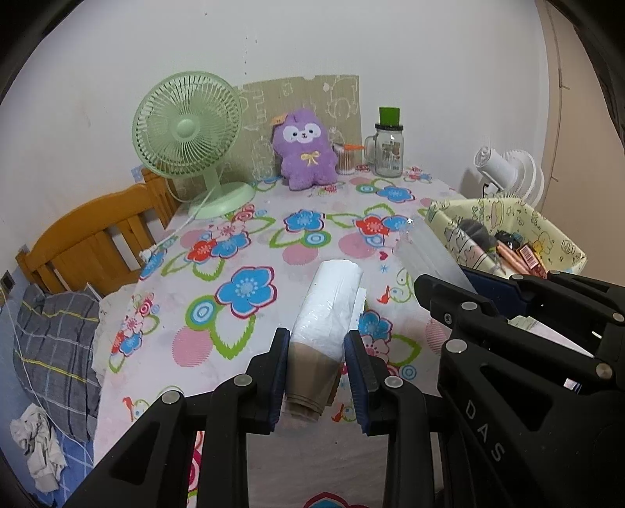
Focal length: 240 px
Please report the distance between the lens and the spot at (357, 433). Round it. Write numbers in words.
seventeen centimetres

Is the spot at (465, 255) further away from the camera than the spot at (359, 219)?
no

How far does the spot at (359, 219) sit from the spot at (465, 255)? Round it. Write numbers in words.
twenty-five centimetres

